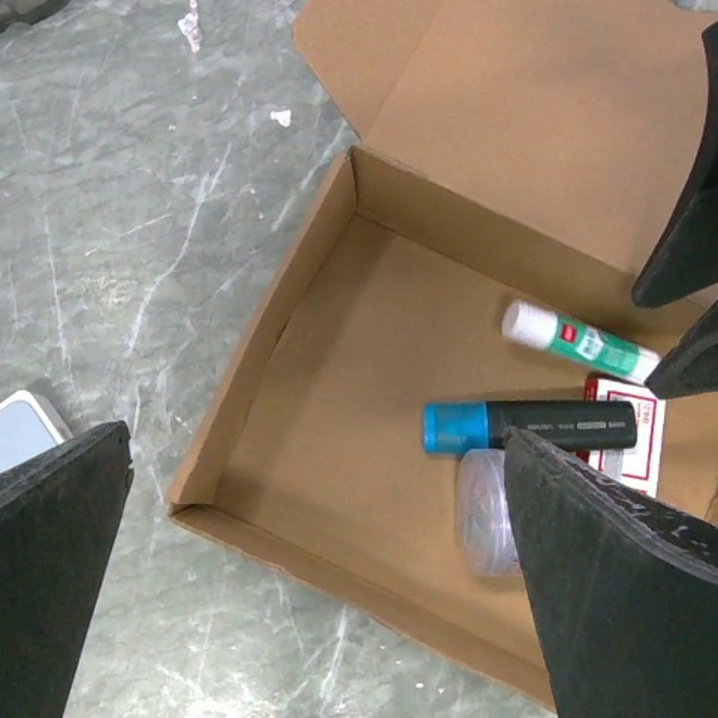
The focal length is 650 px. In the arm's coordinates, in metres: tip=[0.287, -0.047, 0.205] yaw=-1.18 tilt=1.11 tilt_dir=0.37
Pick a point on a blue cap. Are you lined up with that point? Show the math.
Blue cap: at (455, 422)
Where the gripper would land, going straight down: (307, 479)
Gap right in the picture ≈ 0.074 m
Gap up in the picture ≈ 0.029 m
Picture right, in the arm's axes = (cos(yaw), sin(yaw)) = (cos(-1.18), sin(-1.18)) = (0.381, -0.925)
Picture up, in the arm's axes = (-sin(yaw), cos(yaw)) = (0.925, 0.381)
Move = gap right * picture right + gap up * picture up = 0.074 * (0.381, -0.925) + 0.029 * (0.925, 0.381) = (0.055, -0.057) m
New position = tip + move = (0.287, -0.047) + (0.055, -0.057) = (0.342, -0.104) m
Distance to move = sqrt(0.055^2 + (-0.057)^2) = 0.079 m
Lined up (within 0.02 m)? 0.079 >= 0.02, so no
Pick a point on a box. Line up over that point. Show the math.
Box: at (521, 103)
Where the gripper would land, going straight down: (307, 479)
Gap right in the picture ≈ 0.103 m
Gap up in the picture ≈ 0.186 m
Picture right, in the arm's axes = (cos(yaw), sin(yaw)) = (cos(-1.18), sin(-1.18)) = (0.381, -0.925)
Picture up, in the arm's axes = (-sin(yaw), cos(yaw)) = (0.925, 0.381)
Move = gap right * picture right + gap up * picture up = 0.103 * (0.381, -0.925) + 0.186 * (0.925, 0.381) = (0.211, -0.024) m
New position = tip + move = (0.287, -0.047) + (0.211, -0.024) = (0.498, -0.071) m
Distance to move = sqrt(0.211^2 + (-0.024)^2) = 0.212 m
Lined up already (within 0.02 m)? 0.212 >= 0.02, so no
